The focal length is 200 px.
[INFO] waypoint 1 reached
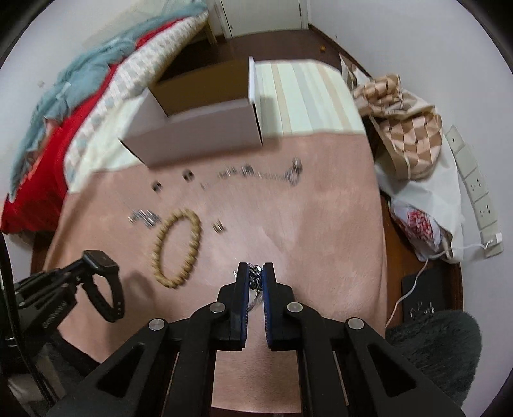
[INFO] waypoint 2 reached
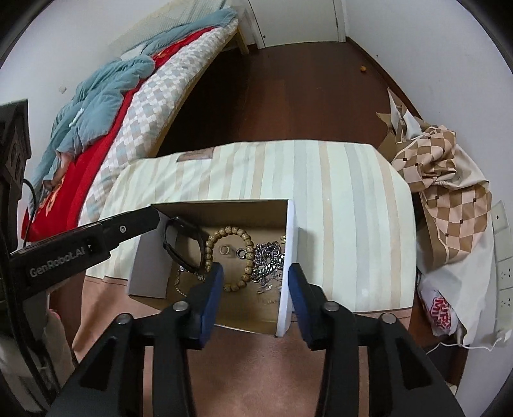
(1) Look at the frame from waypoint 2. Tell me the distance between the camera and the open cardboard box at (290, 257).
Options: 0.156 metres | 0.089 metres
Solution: 0.156 metres
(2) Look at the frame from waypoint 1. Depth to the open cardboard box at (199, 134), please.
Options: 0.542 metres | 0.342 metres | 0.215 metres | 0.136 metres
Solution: 0.215 metres
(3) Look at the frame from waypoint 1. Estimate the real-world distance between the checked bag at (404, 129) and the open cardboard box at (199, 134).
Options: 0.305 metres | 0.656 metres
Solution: 0.656 metres
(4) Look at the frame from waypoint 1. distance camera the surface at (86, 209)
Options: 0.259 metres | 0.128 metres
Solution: 0.259 metres
